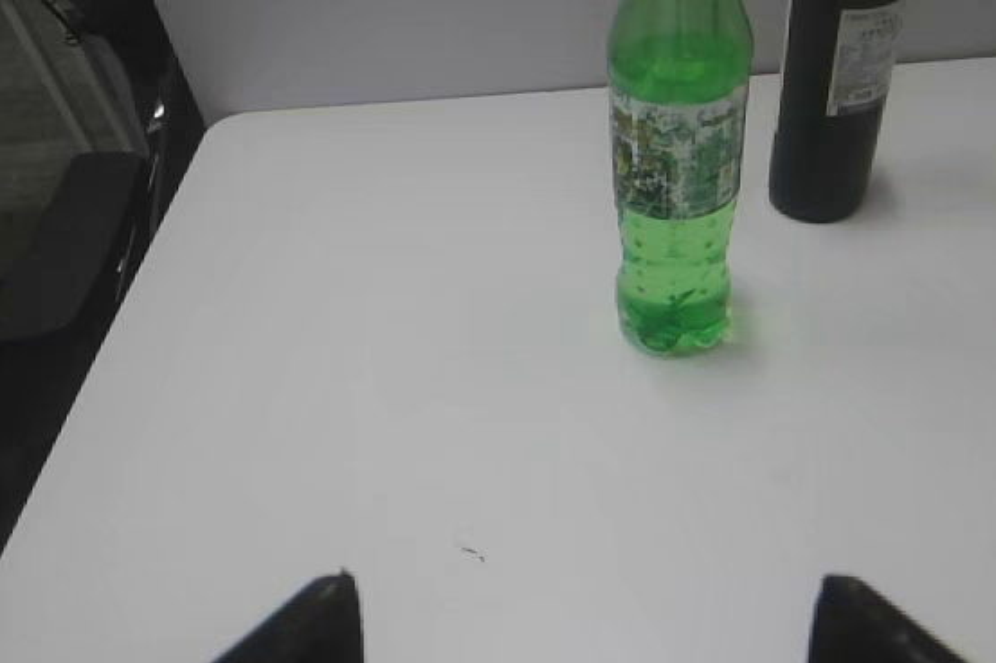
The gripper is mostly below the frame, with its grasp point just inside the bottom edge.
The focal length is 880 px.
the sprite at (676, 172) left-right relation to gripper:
right
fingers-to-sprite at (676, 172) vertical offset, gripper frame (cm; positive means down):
-3.4
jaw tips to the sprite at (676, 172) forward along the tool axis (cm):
29.7
